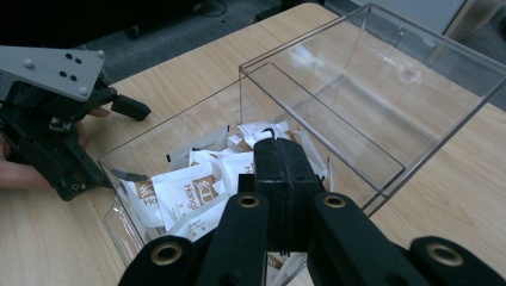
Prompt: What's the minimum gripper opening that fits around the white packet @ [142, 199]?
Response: I'd put it at 2.0 centimetres.

